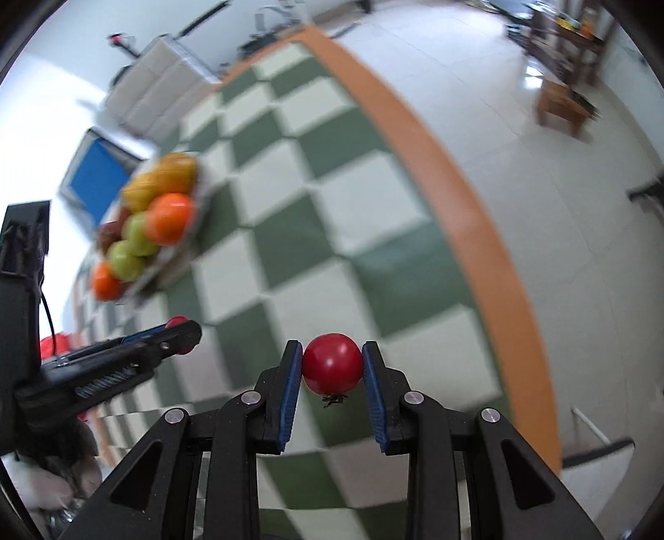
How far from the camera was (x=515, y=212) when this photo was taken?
2.559 feet

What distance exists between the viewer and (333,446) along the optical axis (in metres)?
0.187

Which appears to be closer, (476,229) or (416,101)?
(476,229)

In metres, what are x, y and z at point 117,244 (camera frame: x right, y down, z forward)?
(-0.299, -0.040, 0.267)

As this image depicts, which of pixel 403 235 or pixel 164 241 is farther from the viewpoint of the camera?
pixel 164 241

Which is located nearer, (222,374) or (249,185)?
(222,374)

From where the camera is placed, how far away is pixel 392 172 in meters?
0.209

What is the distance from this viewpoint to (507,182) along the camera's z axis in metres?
0.804

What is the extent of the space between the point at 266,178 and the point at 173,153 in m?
0.132

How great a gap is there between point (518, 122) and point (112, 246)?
144.8 cm

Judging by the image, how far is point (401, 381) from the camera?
0.286 ft

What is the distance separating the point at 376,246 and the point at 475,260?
8.0 cm

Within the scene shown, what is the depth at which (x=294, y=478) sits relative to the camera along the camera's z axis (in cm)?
19.2

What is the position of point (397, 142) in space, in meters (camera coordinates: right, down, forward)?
(0.060, -0.117, 0.211)

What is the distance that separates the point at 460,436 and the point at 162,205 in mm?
311

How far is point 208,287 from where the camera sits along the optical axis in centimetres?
25.9

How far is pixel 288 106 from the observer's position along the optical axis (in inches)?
10.48
